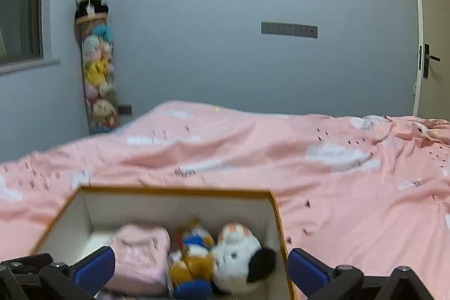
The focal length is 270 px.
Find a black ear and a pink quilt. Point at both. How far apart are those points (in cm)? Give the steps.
Black ear: pixel (261, 265), depth ≈ 31.8 cm
Pink quilt: pixel (373, 193), depth ≈ 53.4 cm
Gap in the image plane ≈ 33.0 cm
Depth gap = 53.4 - 31.8 = 21.6 cm
Total distance = sqrt(gap in the image plane^2 + depth gap^2) = sqrt(33.0^2 + 21.6^2) = 39.4 cm
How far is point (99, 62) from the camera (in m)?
1.850
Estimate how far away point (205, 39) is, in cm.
180.7
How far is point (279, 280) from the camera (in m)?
0.296
